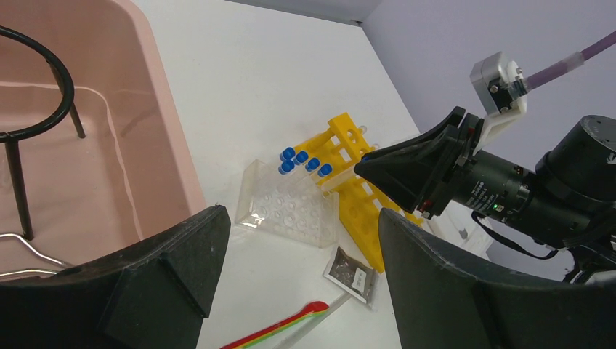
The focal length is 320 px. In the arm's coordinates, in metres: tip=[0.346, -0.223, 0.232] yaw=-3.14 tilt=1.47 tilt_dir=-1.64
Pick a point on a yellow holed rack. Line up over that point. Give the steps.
Yellow holed rack: at (362, 200)
Where the gripper would land: (174, 292)
Gap right in the image ≈ 0.251 m
Gap up in the image ≈ 0.174 m
Image right, in the arm's axes = (cos(yaw), sin(yaw)) = (cos(-3.14), sin(-3.14)) = (-1.000, -0.002)
Image up, in the arm's axes = (-sin(yaw), cos(yaw)) = (0.002, -1.000)
Move = gap right * image right + gap up * image up = 0.251 * (-1.000, -0.002) + 0.174 * (0.002, -1.000) = (-0.251, -0.175) m
Target = tip + move = (0.346, -0.223) + (-0.251, -0.175) = (0.095, -0.398) m
Distance to move = sqrt((-0.251)^2 + (-0.175)^2) = 0.306 m
Lined up to begin with (within 0.02 m)? 0.306 >= 0.02, so no
